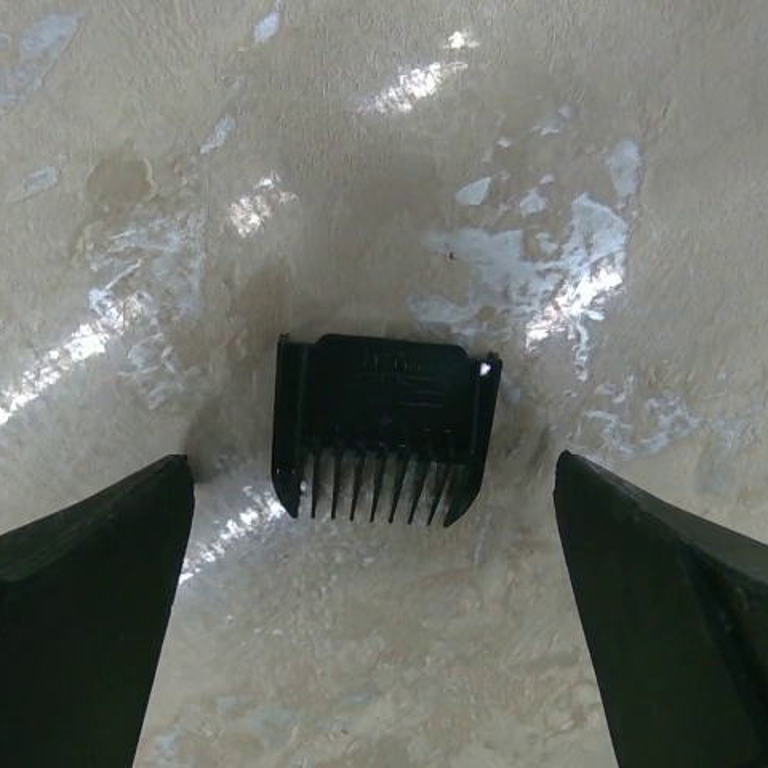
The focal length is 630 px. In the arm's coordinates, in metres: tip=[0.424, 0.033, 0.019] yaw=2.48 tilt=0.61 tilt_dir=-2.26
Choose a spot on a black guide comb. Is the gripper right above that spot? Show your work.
Black guide comb: pixel (389, 416)
Spot straight below the gripper: (373, 469)
Offset right in the image ≈ 0.004 m
Offset up in the image ≈ 0.014 m
Image right, in the arm's axes = (cos(yaw), sin(yaw)) = (cos(2.48), sin(2.48)) = (-0.789, 0.614)
Image up, in the arm's axes = (-sin(yaw), cos(yaw)) = (-0.614, -0.789)
Move = offset right * image right + offset up * image up = 0.004 * (-0.789, 0.614) + 0.014 * (-0.614, -0.789) = (-0.012, -0.009) m
Target = tip + move = (0.424, 0.033) + (-0.012, -0.009) = (0.412, 0.024) m
Distance to move = sqrt((-0.012)^2 + (-0.009)^2) = 0.015 m
Lined up (within 0.02 m)? 0.015 < 0.02, so yes
